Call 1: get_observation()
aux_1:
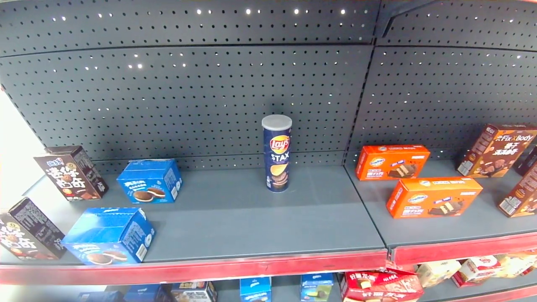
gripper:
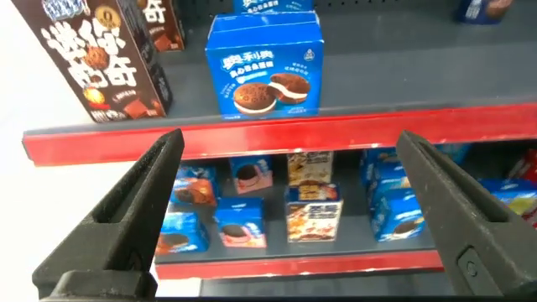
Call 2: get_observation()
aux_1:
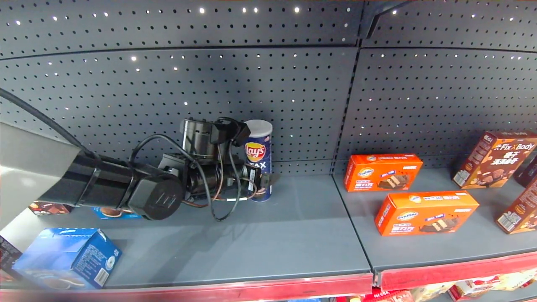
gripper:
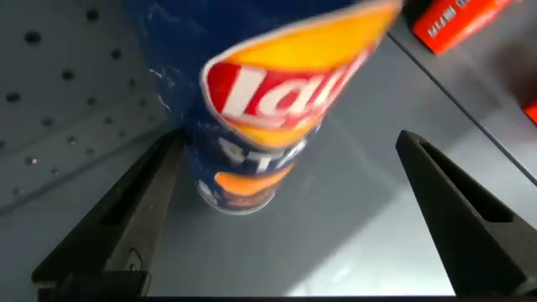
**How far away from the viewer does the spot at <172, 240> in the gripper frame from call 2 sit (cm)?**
19

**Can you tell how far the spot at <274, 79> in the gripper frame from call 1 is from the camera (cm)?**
29

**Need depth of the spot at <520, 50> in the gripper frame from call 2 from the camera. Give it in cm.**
30

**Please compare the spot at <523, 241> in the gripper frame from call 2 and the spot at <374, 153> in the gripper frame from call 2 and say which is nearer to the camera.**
spot at <523, 241> in the gripper frame from call 2

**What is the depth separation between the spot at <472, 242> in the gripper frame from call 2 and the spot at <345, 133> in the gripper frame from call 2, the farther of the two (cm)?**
16

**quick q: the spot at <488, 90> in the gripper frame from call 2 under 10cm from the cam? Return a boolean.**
false

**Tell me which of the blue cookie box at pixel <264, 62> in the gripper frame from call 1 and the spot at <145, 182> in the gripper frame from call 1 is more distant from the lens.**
blue cookie box at pixel <264, 62> in the gripper frame from call 1

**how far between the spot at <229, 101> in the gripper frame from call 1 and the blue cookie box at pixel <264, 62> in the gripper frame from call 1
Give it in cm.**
6

